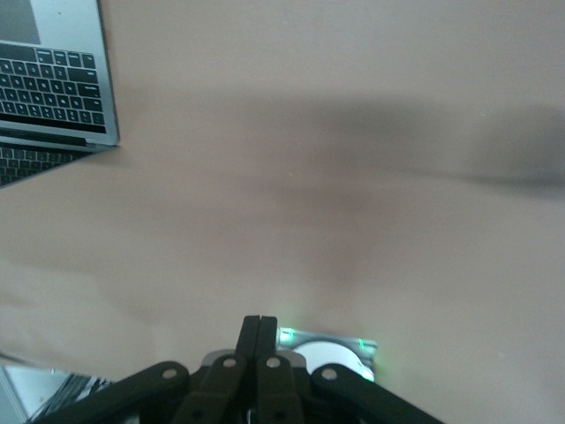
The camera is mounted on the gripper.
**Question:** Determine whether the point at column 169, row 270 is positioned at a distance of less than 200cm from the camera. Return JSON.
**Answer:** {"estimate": true}

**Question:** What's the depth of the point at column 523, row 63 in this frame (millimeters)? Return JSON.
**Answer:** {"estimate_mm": 395}

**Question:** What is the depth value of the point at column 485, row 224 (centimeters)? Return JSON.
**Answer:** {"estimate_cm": 49.6}

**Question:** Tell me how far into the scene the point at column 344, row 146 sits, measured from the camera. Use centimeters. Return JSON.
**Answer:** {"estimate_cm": 46.4}

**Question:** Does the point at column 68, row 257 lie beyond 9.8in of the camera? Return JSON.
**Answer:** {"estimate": true}

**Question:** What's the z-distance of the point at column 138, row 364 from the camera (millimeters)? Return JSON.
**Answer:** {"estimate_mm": 745}

